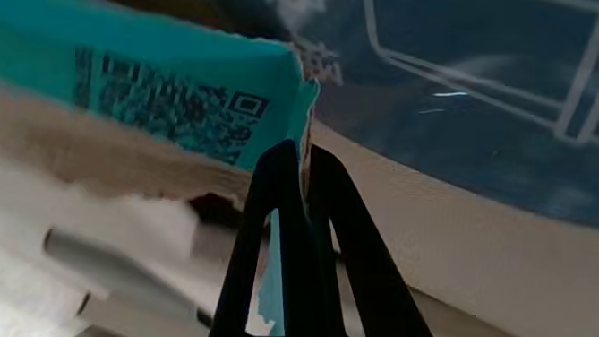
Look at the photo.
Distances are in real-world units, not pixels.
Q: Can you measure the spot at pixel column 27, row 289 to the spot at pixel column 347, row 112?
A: 0.971 meters
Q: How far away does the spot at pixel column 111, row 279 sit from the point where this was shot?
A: 0.877 meters
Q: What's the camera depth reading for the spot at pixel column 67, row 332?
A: 1.083 meters
